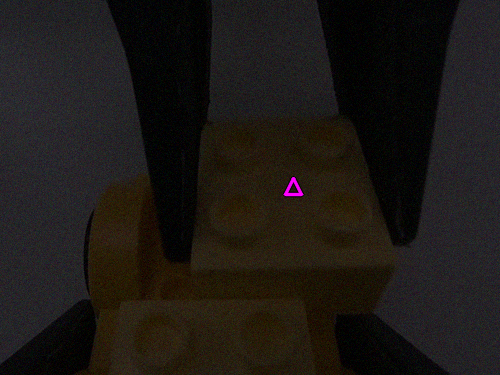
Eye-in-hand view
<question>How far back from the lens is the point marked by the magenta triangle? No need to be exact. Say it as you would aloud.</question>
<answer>seven centimetres</answer>
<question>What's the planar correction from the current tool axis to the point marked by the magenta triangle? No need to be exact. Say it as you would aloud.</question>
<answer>right: one centimetre, up: four centimetres</answer>
